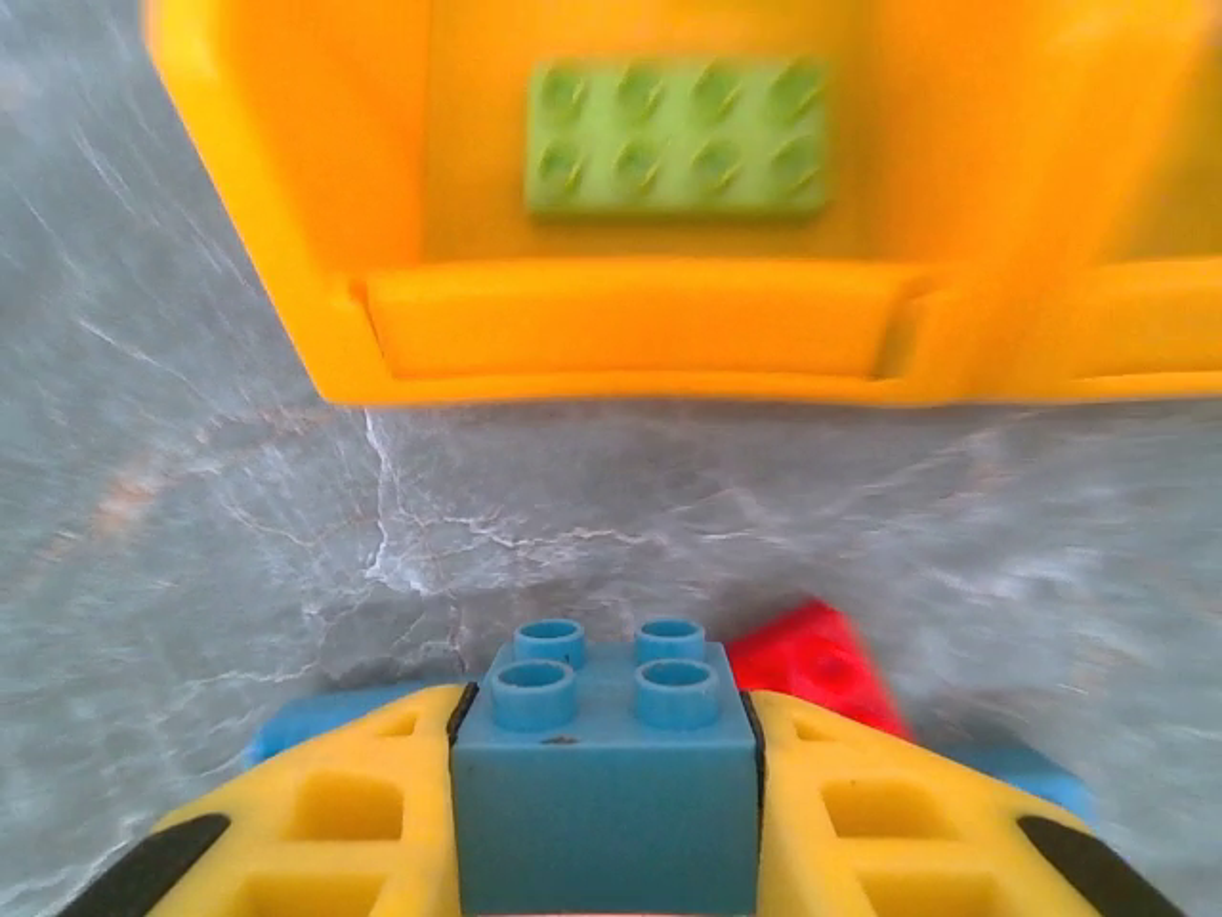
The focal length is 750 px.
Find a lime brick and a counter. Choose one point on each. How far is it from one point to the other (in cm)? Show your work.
Lime brick: pixel (678, 140), depth ≈ 15.7 cm
Counter: pixel (172, 497), depth ≈ 17.2 cm
Difference in the image plane ≈ 13.9 cm
Depth difference = 17.2 - 15.7 = 1.5 cm
Straight-line distance = √(difference in the image plane² + depth difference²) = √(13.9² + 1.5²) = 14.0 cm
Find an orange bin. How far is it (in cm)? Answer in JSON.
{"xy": [631, 335], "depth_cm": 12.9}
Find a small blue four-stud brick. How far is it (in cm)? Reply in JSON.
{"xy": [604, 793], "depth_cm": 6.9}
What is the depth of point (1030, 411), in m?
0.164
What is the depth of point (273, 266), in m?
0.118
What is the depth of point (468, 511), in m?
0.169
